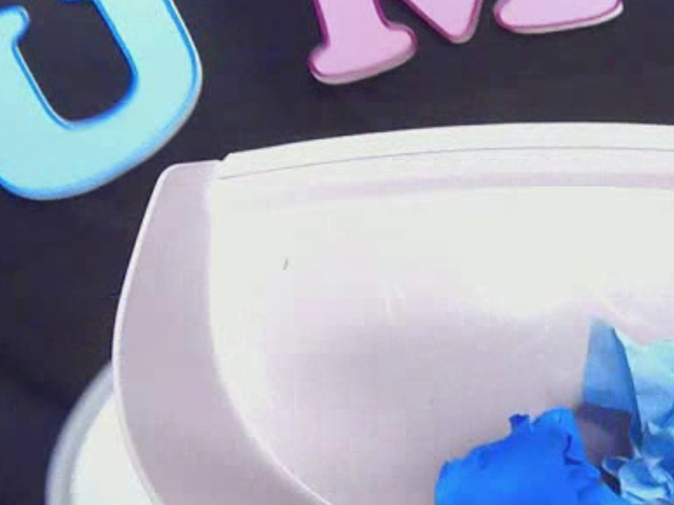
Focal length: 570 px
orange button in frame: N
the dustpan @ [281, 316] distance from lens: 0.154 m
